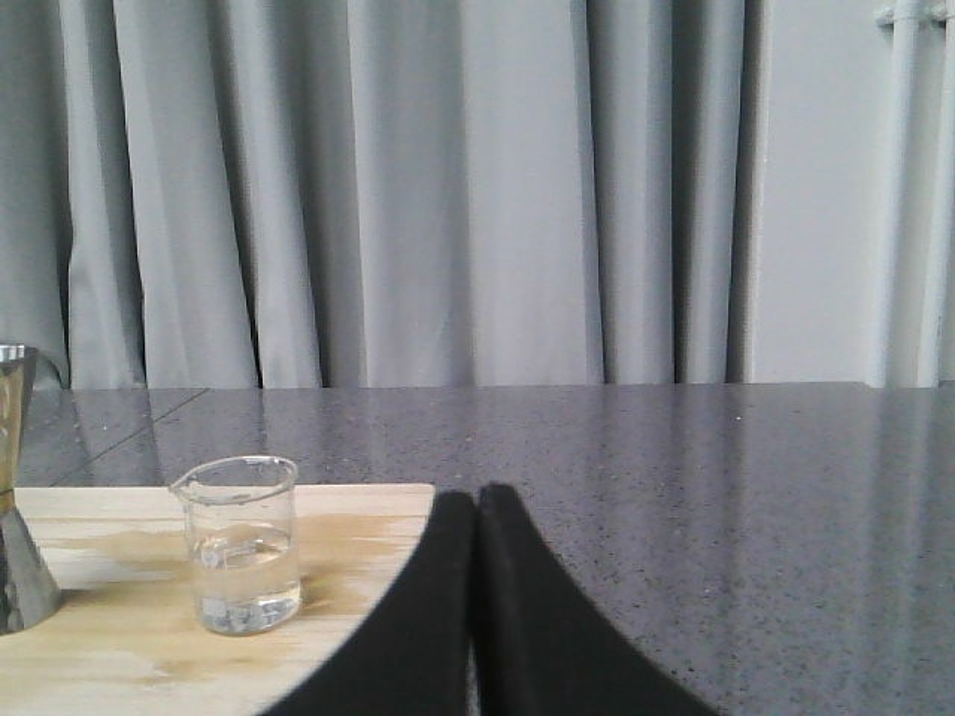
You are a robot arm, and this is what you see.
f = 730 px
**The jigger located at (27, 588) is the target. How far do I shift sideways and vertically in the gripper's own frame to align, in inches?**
7.6 inches to the left; 5.4 inches down

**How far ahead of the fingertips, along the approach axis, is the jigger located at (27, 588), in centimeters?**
about 16.1 centimeters

